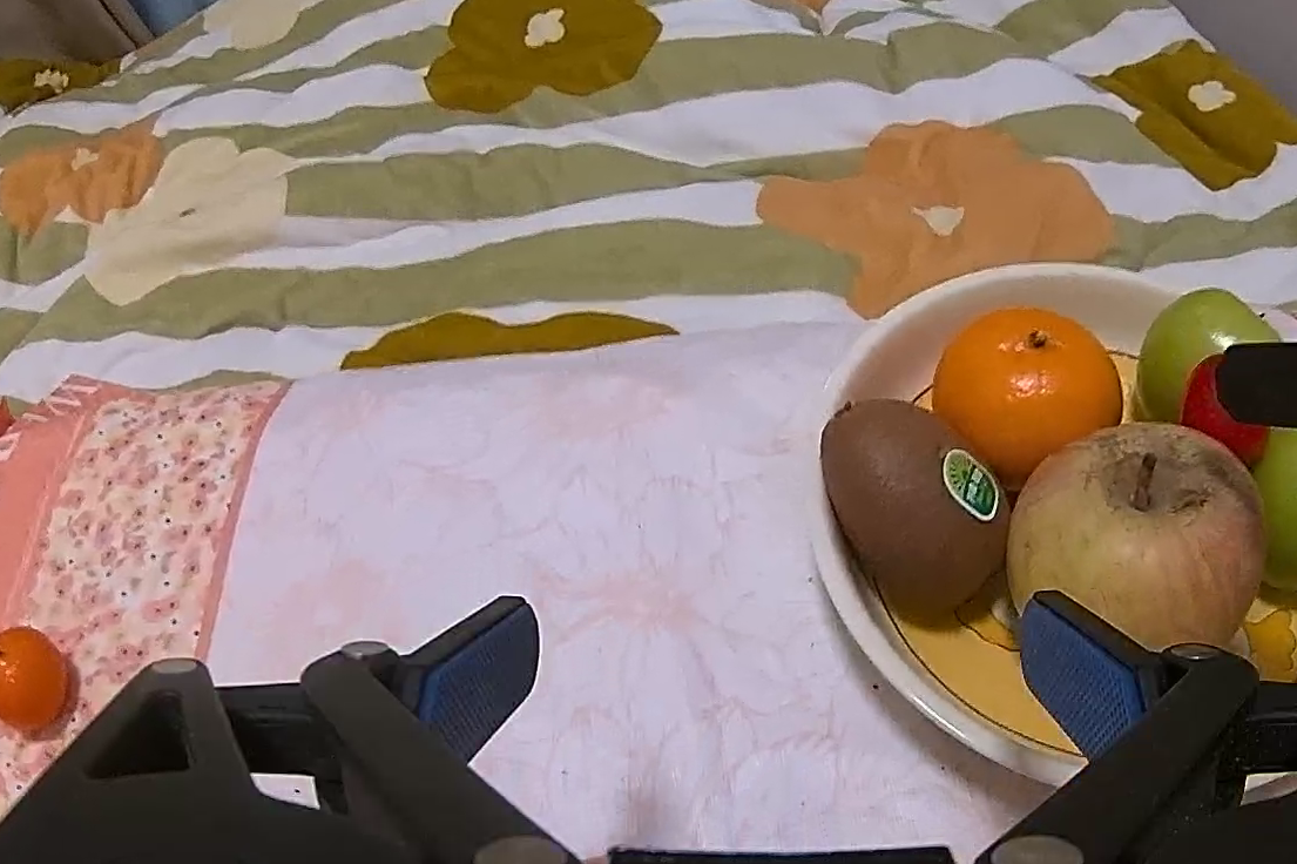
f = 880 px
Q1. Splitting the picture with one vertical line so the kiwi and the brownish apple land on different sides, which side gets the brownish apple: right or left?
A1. right

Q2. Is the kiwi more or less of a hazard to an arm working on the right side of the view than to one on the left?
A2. more

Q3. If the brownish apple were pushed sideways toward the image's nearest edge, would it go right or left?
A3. right

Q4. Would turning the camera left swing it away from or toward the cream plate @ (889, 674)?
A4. away from

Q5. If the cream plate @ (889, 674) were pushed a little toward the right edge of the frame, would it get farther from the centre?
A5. yes

